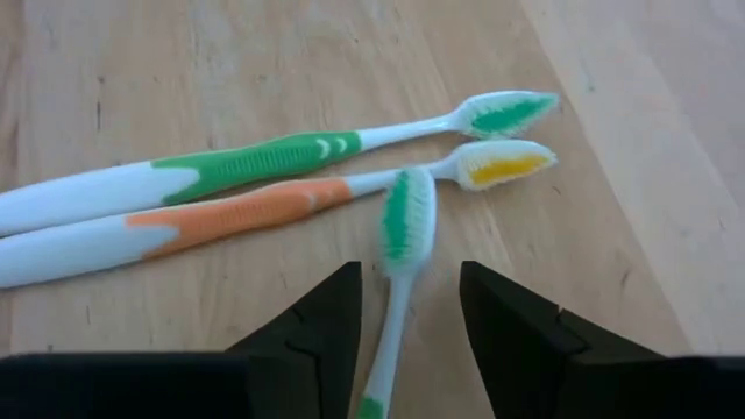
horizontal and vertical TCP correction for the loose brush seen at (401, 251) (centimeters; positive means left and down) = (+0, -1)
